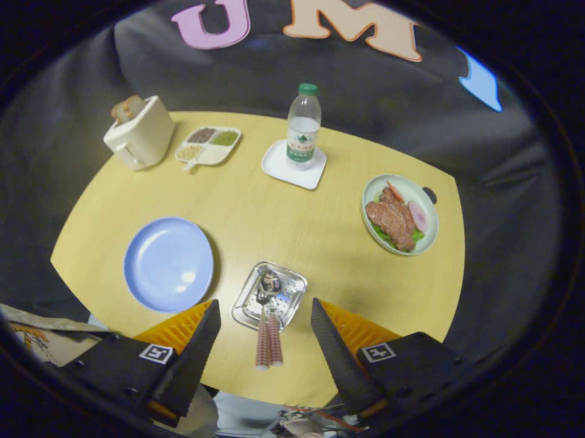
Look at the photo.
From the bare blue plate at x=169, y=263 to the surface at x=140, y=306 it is 140 mm.
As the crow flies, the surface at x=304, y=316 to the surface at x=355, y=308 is 97 mm.
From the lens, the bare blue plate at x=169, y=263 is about 334 mm away.
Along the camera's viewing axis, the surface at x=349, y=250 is 380 mm out.
